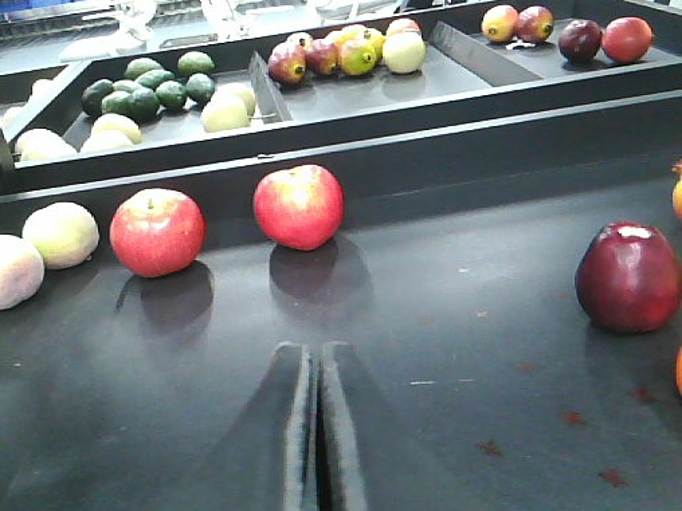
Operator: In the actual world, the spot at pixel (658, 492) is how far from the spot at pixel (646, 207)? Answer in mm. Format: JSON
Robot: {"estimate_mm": 401}
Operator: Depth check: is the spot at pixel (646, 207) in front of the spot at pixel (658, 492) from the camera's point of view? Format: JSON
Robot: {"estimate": false}
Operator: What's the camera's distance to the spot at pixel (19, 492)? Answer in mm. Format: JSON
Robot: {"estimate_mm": 470}
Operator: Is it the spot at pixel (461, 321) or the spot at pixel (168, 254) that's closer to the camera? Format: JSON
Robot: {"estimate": "spot at pixel (461, 321)"}
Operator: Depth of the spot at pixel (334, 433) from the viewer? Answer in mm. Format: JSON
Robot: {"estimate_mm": 94}
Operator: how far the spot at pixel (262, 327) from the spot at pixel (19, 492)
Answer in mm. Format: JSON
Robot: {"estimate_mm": 237}
